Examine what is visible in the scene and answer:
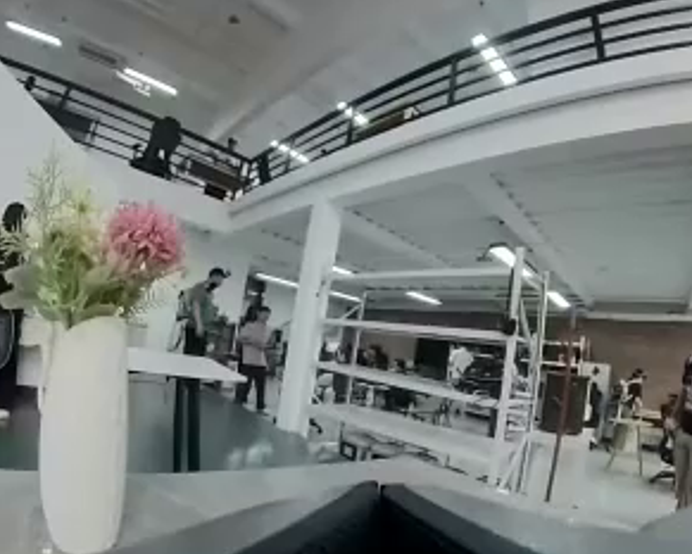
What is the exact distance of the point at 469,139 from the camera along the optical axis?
2.422 metres

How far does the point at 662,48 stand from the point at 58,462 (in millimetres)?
3170

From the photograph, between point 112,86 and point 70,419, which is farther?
point 112,86

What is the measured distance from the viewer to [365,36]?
4.218 meters

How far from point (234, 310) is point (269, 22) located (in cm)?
487.4

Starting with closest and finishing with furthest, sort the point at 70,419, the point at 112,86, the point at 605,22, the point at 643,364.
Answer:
the point at 70,419 < the point at 605,22 < the point at 643,364 < the point at 112,86

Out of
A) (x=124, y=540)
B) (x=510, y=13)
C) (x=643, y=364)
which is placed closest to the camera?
(x=124, y=540)

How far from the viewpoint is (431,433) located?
2.504m

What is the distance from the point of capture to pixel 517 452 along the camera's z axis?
6.709ft

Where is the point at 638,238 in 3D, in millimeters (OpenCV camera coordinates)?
(3236, -490, 3297)

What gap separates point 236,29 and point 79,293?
6.998 meters

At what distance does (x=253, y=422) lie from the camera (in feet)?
11.218

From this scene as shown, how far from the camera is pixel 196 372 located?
58.35 inches

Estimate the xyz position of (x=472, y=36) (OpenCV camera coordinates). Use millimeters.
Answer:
(1860, -3732, 4833)

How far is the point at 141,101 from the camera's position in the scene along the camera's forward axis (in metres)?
6.941

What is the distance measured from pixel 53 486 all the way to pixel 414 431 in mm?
2687

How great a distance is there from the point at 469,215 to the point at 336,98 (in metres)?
4.309

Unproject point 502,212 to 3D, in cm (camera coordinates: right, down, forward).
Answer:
(151.3, -64.5, 329.4)

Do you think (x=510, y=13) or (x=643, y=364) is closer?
(x=510, y=13)

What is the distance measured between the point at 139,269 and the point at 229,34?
7.055 meters

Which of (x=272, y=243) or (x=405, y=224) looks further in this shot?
(x=272, y=243)

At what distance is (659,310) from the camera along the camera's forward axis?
4795 mm

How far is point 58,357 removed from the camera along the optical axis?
236 mm
